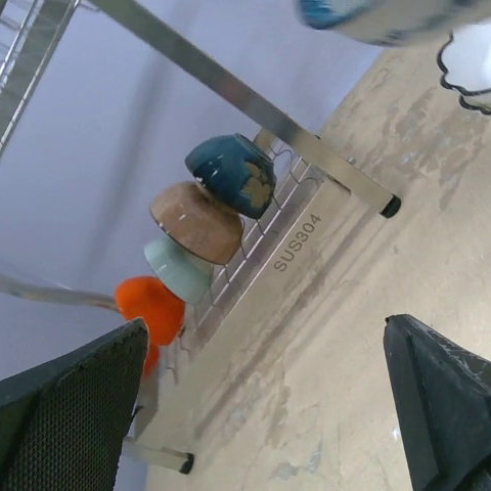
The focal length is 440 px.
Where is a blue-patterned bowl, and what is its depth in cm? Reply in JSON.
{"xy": [230, 166], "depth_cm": 51.7}
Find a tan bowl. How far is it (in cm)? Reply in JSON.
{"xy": [197, 220], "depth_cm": 53.1}
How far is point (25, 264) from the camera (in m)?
0.773
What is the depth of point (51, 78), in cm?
61.2
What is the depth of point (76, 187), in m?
0.706
